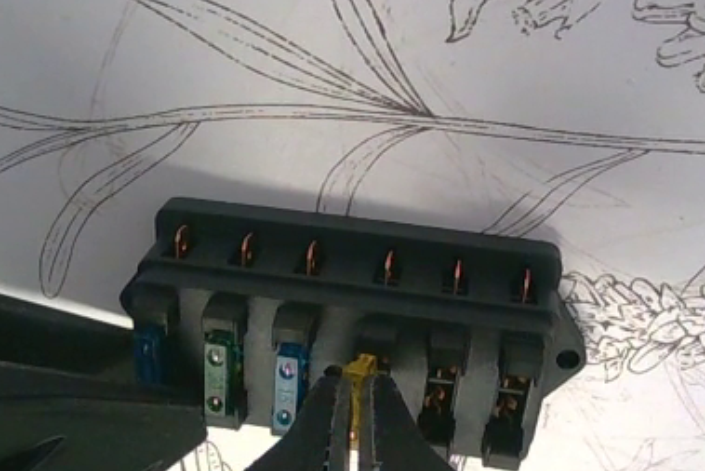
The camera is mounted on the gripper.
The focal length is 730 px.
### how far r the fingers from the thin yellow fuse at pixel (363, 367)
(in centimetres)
Around 0.8 cm

